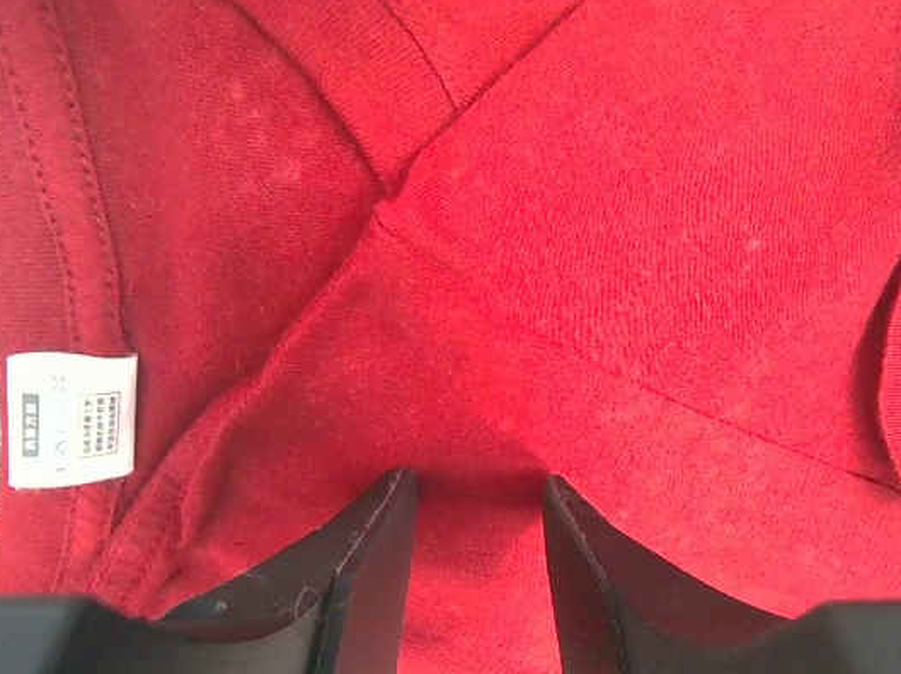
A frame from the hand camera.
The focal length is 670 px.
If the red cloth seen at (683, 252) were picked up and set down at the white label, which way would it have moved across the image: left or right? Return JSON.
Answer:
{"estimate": "left"}
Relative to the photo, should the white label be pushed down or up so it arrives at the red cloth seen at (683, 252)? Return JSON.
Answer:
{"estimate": "up"}
